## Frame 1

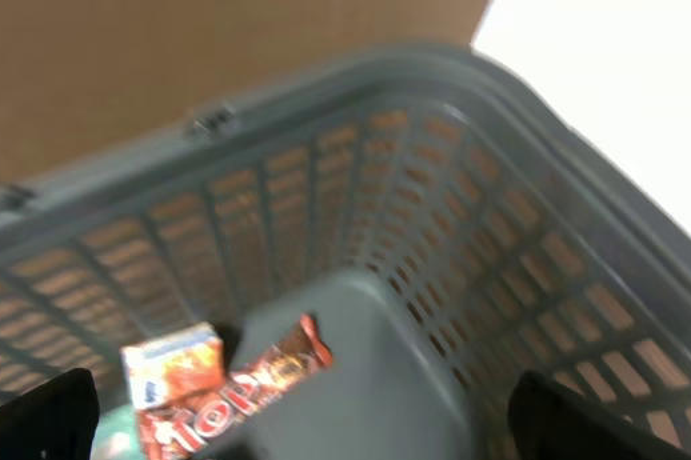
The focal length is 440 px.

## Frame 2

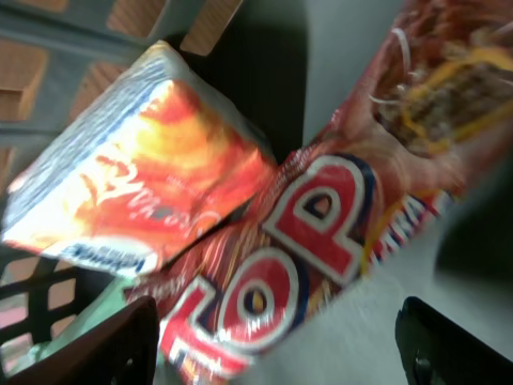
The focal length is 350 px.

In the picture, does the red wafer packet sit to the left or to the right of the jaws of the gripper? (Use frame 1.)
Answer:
left
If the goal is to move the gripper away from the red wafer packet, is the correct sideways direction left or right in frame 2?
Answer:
left
